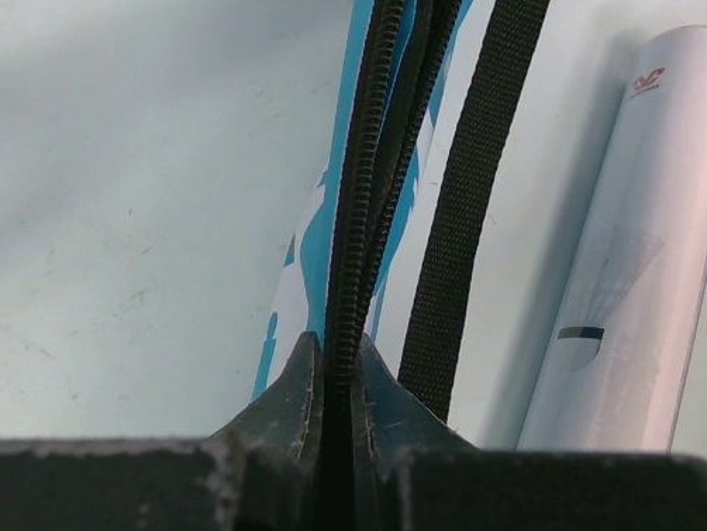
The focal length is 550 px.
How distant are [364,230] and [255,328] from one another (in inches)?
6.34

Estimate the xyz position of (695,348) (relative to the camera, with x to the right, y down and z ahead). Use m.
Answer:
(0.219, 0.053, 0.353)

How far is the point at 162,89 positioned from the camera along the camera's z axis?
0.270 meters

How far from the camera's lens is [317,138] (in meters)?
0.293

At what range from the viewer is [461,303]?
149mm

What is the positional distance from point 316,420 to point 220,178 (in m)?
0.204

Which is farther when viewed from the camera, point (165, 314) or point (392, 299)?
point (392, 299)

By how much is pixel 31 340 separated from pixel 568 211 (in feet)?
0.977

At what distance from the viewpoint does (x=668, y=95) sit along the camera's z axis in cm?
31.9

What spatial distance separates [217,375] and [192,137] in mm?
116

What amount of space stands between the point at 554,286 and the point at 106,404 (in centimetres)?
24.7

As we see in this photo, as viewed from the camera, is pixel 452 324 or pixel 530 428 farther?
pixel 530 428

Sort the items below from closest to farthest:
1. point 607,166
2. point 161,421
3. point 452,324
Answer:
1. point 452,324
2. point 161,421
3. point 607,166

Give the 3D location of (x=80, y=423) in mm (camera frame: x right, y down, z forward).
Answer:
(-114, 66, 225)

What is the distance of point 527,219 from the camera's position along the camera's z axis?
1.080 ft

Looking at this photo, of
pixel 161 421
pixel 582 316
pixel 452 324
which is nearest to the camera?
pixel 452 324

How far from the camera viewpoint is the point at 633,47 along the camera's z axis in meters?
0.396

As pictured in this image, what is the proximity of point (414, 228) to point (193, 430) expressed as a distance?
0.496 feet

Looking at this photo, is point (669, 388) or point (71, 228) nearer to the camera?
point (71, 228)

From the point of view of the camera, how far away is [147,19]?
0.276m

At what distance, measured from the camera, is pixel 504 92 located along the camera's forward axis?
0.160 meters

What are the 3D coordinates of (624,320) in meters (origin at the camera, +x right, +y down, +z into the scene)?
(0.132, 0.027, 0.269)

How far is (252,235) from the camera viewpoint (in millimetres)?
269
